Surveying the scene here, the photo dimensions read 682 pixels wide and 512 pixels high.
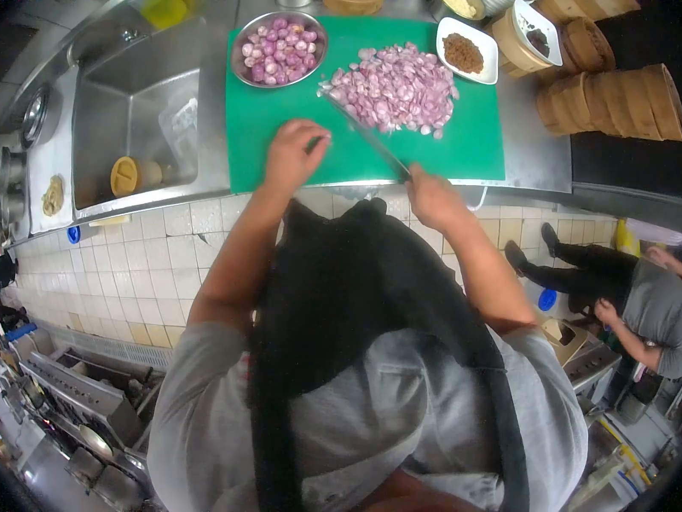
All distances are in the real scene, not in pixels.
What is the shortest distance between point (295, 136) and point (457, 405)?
41.0cm

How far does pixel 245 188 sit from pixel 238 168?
42 millimetres

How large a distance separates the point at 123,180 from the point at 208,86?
18.75 inches

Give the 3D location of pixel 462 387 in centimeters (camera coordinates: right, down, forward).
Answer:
(9.1, 9.9, 16.4)

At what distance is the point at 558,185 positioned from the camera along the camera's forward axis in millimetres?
529

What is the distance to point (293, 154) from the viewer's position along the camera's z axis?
1.278 ft

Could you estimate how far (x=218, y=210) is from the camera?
1.31 metres

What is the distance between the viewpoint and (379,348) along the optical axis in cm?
19.5

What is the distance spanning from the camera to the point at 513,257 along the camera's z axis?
148.2 centimetres

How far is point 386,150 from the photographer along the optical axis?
1.395 feet

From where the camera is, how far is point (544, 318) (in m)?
1.34

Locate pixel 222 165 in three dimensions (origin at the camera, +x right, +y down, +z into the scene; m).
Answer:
(-0.247, -0.188, 0.482)

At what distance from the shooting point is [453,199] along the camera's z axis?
0.38 m

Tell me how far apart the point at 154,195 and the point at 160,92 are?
529 mm

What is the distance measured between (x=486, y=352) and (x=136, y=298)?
2036 millimetres

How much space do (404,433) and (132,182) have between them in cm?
92.8

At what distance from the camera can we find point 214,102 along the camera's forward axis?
446 mm

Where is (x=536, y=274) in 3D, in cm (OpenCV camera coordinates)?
(144.7, 14.2, 154.0)
